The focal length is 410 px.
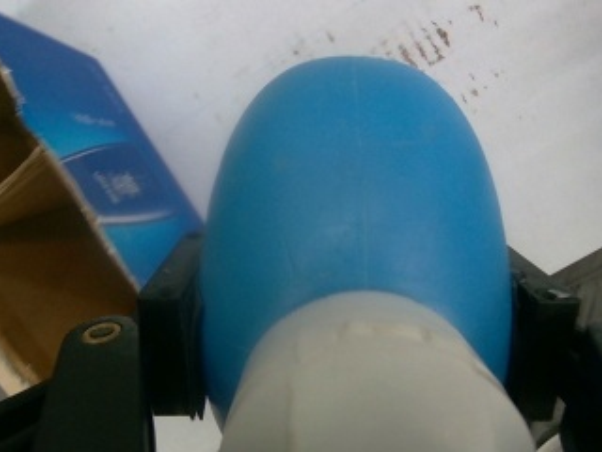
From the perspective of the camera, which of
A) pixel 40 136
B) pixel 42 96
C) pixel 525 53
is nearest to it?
pixel 40 136

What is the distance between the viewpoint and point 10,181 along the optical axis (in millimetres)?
221

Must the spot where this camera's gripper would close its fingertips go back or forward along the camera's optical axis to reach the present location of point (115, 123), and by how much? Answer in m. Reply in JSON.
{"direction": "forward", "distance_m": 0.200}

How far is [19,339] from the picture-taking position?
24.8cm

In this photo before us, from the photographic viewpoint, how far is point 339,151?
78mm

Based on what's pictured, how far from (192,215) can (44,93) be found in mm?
152

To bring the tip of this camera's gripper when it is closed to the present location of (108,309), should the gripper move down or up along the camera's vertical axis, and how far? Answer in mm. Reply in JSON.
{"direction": "down", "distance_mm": 62}

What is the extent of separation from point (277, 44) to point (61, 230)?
9.45 inches

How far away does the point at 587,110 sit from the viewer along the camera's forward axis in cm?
35.6

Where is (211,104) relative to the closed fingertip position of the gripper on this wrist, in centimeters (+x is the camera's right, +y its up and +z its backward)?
(-8.7, 11.5, -24.6)

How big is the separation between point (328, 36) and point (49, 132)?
0.763 ft

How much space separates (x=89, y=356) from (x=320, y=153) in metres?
0.052

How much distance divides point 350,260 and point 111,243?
18.6 cm

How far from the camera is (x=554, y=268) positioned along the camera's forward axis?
38.4 centimetres

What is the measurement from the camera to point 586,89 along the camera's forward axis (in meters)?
0.353

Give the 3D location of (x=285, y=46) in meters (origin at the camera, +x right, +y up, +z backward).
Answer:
(-0.014, 0.154, -0.349)

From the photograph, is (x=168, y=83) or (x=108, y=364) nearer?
(x=108, y=364)

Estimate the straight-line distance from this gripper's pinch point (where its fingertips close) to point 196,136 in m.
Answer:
0.285

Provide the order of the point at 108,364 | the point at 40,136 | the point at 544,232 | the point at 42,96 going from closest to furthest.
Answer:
the point at 108,364 < the point at 40,136 < the point at 42,96 < the point at 544,232

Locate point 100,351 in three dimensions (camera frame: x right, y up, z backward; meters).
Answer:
(-0.031, -0.020, -0.063)

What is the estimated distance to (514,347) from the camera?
81mm

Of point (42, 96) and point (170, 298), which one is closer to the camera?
point (170, 298)

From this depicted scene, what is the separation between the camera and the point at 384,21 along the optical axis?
344 mm

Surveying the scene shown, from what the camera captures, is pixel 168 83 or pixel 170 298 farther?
pixel 168 83

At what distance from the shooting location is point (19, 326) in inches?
9.99

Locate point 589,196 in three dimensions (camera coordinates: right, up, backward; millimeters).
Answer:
(261, 26, -371)
